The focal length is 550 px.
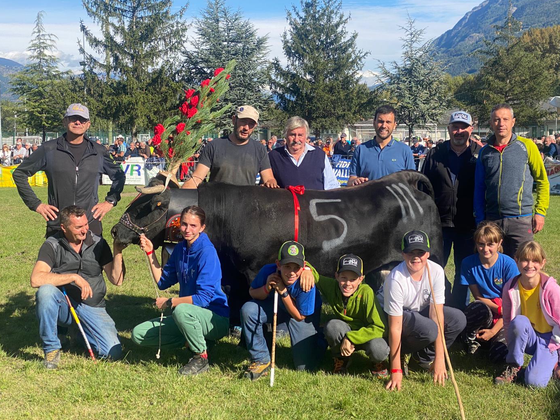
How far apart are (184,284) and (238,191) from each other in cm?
101

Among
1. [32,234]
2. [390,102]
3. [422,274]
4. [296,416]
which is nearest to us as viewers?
[296,416]

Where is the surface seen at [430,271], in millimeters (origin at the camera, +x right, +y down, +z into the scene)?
(1154, 474, 4165)

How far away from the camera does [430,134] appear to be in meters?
32.8

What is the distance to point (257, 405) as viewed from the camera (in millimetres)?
3716

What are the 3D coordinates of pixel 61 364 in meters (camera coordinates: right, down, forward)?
(-1.80, 1.27, 4.53)

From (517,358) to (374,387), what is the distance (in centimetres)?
109

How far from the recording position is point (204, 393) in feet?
12.8

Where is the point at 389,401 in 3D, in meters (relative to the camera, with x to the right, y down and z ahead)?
(0.76, 1.32, 3.74)

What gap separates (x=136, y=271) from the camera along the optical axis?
7873 mm

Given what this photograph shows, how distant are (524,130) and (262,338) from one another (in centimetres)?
3966

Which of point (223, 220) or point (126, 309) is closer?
point (223, 220)

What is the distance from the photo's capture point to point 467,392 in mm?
3867

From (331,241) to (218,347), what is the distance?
1.42 m

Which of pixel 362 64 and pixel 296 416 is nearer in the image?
pixel 296 416

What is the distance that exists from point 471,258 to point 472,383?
3.62 feet

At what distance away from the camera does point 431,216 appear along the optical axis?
533 cm

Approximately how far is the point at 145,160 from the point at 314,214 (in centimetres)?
1706

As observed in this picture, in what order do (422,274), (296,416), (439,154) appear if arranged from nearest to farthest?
(296,416)
(422,274)
(439,154)

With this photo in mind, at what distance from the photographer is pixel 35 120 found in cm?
3768

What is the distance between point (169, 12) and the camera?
3551cm

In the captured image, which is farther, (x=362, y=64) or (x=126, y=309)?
(x=362, y=64)

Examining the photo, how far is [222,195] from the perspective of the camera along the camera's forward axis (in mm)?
4947
